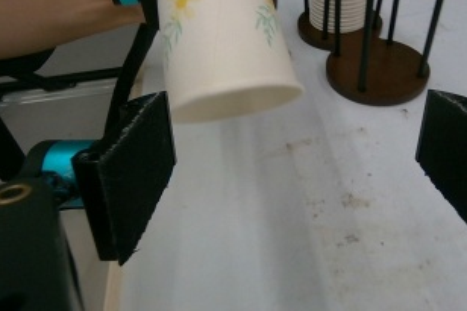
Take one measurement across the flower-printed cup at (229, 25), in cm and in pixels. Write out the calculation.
Real span ≈ 5.2 cm
Opposite edges: (163, 37), (276, 17)
Span in the image = √((276 - 163)² + (37 - 17)²) = 115 px
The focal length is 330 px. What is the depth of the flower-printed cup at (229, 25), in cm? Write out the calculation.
Distance = focal length × real span / span in the image = 330 × 5.2 / 115 = 14.9 cm
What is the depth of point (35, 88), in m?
1.55
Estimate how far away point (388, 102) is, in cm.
32.0
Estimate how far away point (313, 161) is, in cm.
28.3
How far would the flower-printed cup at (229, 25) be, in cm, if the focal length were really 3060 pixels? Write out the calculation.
Distance = focal length × real span / span in the image = 3060 × 5.2 / 115 = 138.4 cm
